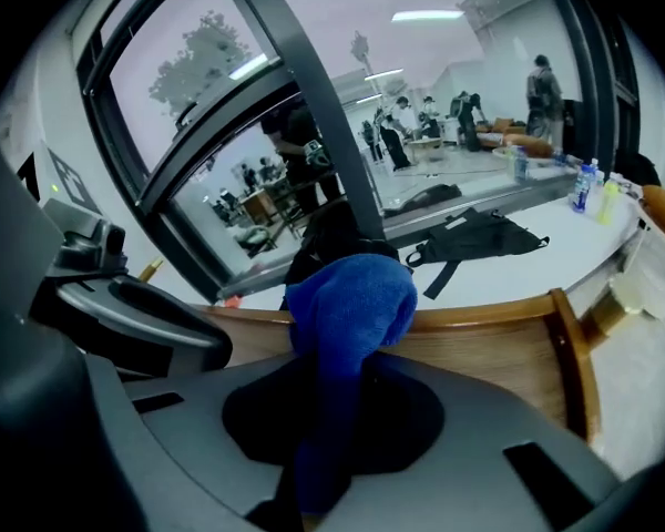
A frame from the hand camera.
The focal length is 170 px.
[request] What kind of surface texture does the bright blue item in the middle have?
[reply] Soft and fuzzy, like terry towelling
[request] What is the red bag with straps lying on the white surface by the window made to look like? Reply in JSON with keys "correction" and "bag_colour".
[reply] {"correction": "The strapped item lying on the white surface is not red, it is black.", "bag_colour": "black"}
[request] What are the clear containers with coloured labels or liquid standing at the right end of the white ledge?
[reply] Plastic bottles
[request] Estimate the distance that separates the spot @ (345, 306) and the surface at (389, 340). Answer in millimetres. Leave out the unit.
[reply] 34
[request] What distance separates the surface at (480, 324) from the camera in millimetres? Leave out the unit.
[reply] 76
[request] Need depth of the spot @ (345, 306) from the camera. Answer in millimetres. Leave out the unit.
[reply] 84
